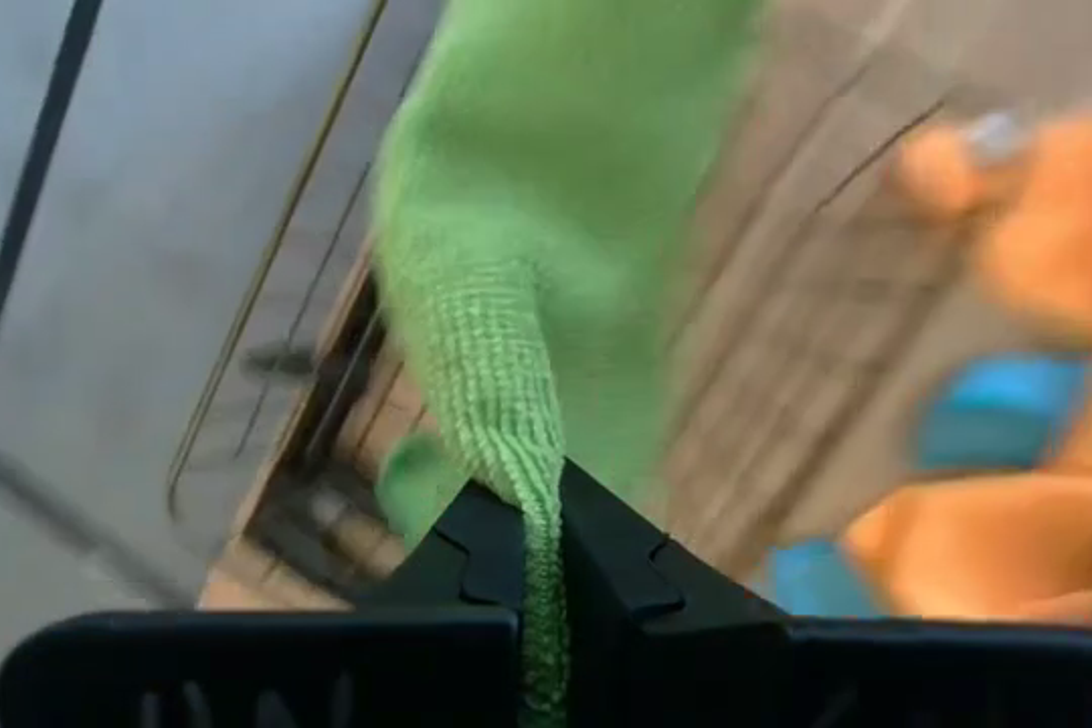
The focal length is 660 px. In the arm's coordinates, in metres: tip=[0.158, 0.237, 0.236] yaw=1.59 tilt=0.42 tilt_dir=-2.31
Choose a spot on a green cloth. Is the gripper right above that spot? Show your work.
Green cloth: pixel (476, 265)
Spot straight below the gripper: (640, 376)
Gap right in the image ~ -0.011 m
Gap up in the image ~ 0.036 m
Image right, in the arm's axes = (cos(yaw), sin(yaw)) = (cos(1.59), sin(1.59)) = (-0.019, 1.000)
Image up, in the arm's axes = (-sin(yaw), cos(yaw)) = (-1.000, -0.019)
Move = gap right * image right + gap up * image up = -0.011 * (-0.019, 1.000) + 0.036 * (-1.000, -0.019) = (-0.036, -0.012) m
New position = tip + move = (0.158, 0.237) + (-0.036, -0.012) = (0.122, 0.225) m
Length of the move = sqrt((-0.036)**2 + (-0.012)**2) = 0.038 m
Lined up (within 0.02 m)? 0.038 >= 0.02, so no
